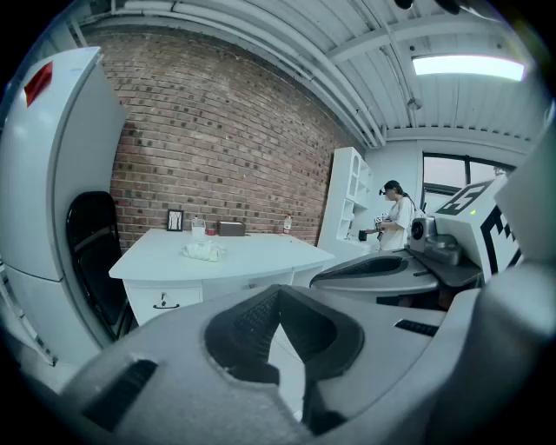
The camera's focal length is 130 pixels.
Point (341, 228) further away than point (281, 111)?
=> Yes.
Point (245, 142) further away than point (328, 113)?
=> No.
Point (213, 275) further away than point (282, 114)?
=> No.
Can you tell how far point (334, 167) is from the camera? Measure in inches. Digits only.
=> 61.2
